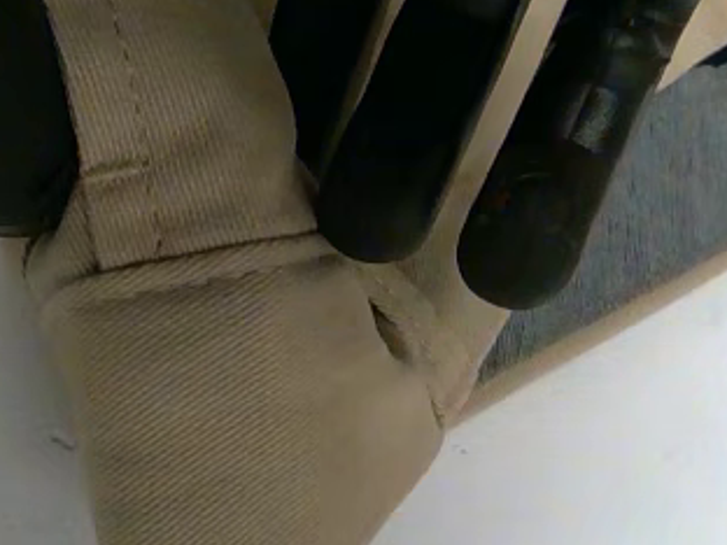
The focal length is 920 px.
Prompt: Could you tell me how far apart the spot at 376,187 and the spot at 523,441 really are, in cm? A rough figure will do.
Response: Looks like 7 centimeters.

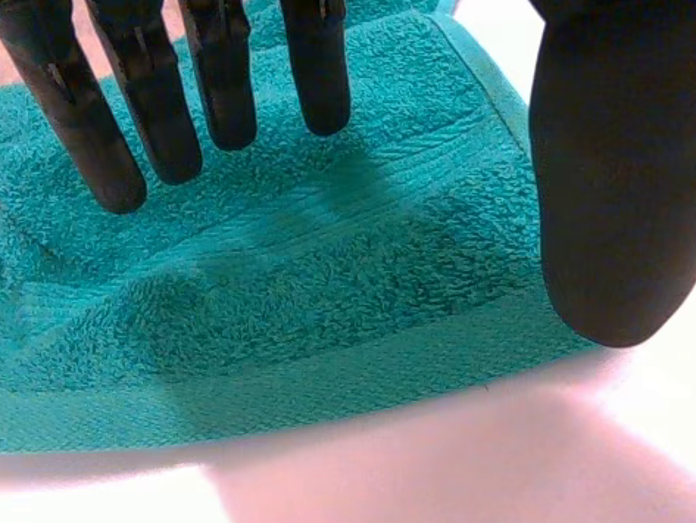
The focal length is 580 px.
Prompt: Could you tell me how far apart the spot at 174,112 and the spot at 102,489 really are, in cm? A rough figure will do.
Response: Looks like 10 centimeters.

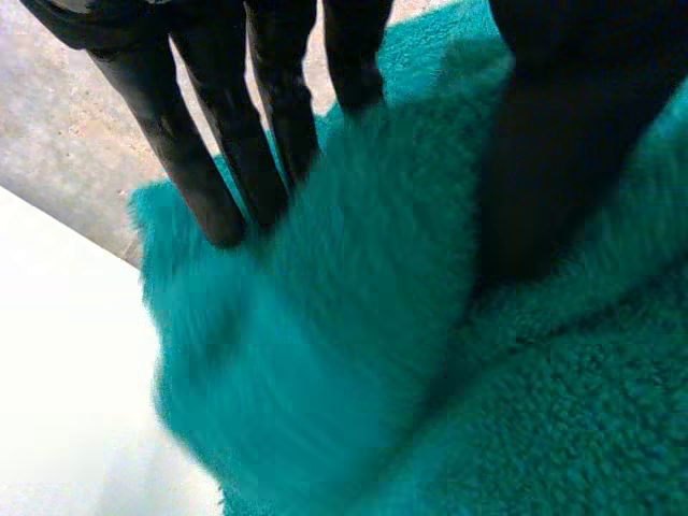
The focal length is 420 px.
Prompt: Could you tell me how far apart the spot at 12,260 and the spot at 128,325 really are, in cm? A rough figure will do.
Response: Looks like 8 centimeters.

